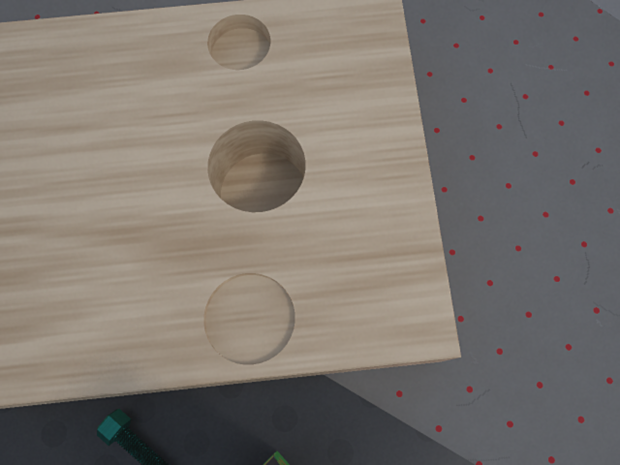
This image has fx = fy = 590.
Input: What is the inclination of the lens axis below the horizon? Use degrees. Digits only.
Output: 75
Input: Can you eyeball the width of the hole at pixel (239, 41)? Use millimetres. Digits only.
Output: 29
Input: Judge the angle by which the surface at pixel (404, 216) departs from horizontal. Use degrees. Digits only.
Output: 0
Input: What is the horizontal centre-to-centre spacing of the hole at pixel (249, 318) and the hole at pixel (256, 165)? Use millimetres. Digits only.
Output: 65
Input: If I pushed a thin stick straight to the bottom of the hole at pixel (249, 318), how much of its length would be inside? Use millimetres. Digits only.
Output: 4
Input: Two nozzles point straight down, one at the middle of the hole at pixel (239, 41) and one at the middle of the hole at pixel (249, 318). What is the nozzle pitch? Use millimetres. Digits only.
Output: 126
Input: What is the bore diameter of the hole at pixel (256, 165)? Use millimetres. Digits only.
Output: 42
